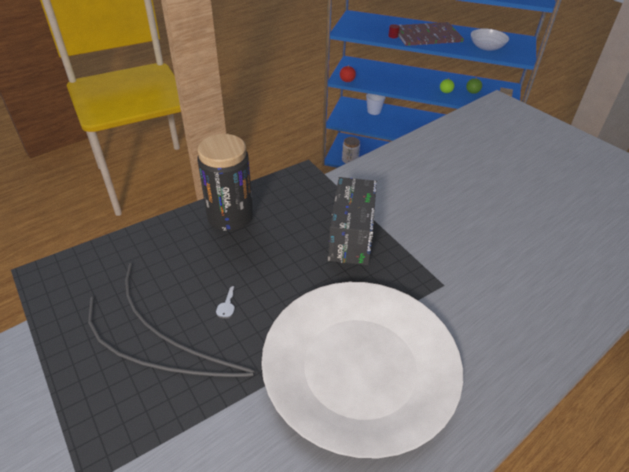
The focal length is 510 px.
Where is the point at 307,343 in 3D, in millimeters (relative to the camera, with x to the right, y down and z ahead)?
(-9, 147, 705)

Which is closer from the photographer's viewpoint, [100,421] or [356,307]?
[100,421]

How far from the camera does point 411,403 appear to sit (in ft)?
2.11

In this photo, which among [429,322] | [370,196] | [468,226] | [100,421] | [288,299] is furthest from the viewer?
[468,226]

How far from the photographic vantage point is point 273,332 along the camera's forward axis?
0.70m

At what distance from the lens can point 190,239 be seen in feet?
2.79

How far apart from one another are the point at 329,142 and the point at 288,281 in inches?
79.68

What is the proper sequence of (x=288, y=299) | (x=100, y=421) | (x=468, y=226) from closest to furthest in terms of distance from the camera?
(x=100, y=421), (x=288, y=299), (x=468, y=226)

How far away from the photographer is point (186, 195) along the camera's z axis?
2397 mm

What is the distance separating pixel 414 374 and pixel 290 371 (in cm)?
16.3

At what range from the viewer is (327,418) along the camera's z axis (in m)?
0.62

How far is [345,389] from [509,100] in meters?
0.86

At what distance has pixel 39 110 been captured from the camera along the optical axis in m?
2.47

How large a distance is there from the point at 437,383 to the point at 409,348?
6.4cm

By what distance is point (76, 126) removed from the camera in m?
2.63

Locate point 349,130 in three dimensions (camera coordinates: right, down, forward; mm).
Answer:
(164, -494, 2405)

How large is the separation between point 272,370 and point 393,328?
7.23 inches

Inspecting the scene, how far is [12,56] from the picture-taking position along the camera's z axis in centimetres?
226.7

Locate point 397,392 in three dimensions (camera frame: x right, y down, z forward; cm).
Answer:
(10.6, 20.0, 65.6)

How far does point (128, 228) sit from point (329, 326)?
39.0 centimetres

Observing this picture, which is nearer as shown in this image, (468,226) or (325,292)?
(325,292)

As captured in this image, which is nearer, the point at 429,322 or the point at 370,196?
the point at 429,322

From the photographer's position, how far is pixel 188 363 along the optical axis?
685mm
